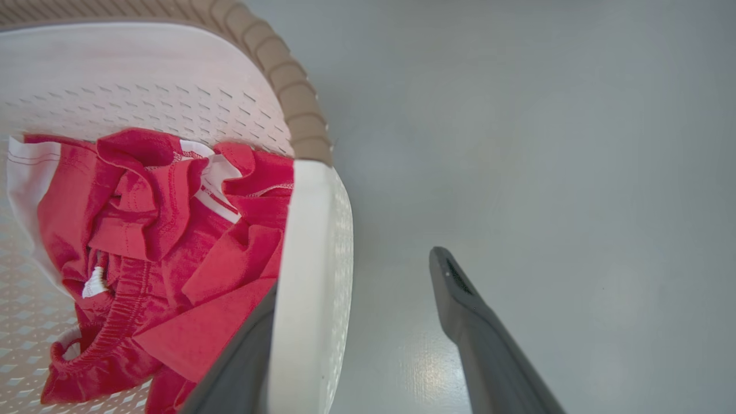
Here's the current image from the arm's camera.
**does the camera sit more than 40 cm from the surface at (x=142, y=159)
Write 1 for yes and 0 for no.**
0

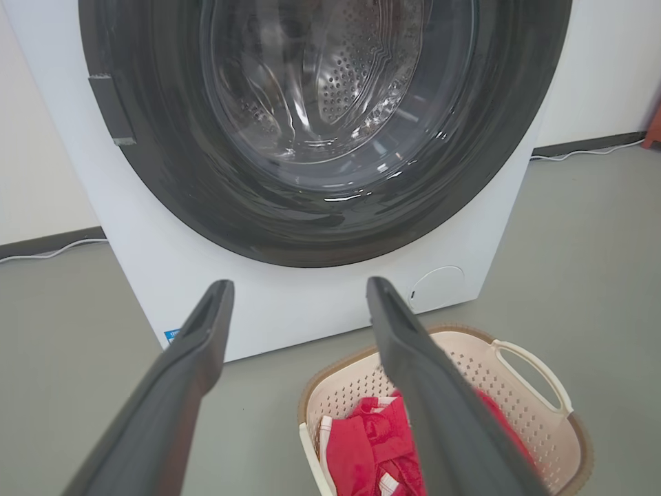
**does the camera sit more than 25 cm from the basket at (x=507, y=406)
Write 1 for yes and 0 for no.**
1

